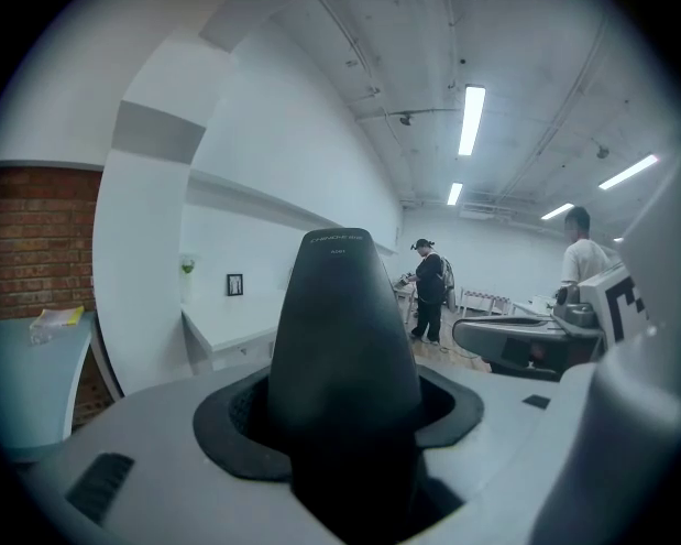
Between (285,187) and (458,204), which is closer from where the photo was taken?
(285,187)

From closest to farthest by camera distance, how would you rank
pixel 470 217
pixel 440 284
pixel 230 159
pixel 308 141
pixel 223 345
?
pixel 223 345 → pixel 230 159 → pixel 308 141 → pixel 440 284 → pixel 470 217

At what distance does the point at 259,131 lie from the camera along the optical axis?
2.683 ft

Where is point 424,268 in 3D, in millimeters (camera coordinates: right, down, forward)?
(1161, -64, 2160)

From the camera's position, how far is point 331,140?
1.450m

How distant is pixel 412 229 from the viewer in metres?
4.653

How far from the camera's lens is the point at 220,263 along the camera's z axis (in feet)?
3.090

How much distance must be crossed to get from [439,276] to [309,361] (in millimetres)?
2483

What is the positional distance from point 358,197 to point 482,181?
309.3cm

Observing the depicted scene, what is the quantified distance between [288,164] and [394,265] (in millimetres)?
4152

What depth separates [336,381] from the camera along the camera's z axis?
6.3 centimetres

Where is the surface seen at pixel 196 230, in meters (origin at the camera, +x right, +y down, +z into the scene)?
(-0.841, -0.248, 0.778)

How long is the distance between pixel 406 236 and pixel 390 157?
2.573 metres

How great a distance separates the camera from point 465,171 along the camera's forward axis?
259.8 cm

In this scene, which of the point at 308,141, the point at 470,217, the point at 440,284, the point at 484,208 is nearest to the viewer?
the point at 308,141

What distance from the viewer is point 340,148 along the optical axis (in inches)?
62.97

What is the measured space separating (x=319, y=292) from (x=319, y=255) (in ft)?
0.093

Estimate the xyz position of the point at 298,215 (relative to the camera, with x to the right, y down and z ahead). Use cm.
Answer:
(-39.1, -53.8, 148.7)

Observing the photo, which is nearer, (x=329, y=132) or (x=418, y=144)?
(x=329, y=132)

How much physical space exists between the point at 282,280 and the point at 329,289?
143.8 centimetres

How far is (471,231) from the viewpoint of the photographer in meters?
3.930

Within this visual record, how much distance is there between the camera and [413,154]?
257.0 centimetres

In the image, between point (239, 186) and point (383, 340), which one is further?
point (239, 186)
